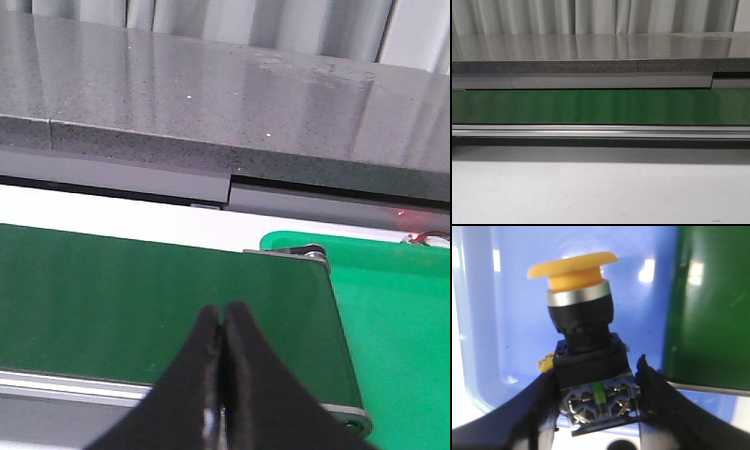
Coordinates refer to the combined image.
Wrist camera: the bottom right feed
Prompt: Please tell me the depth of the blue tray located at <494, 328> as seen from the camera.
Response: It's 24.6 cm away.

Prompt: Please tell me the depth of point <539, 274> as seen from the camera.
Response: It's 9.7 cm away.

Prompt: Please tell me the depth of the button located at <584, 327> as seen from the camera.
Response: It's 10.0 cm away.

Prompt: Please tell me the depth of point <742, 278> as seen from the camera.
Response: It's 14.6 cm away.

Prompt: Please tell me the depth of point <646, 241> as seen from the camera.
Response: It's 20.8 cm away.

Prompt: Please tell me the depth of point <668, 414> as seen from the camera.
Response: It's 7.9 cm away.

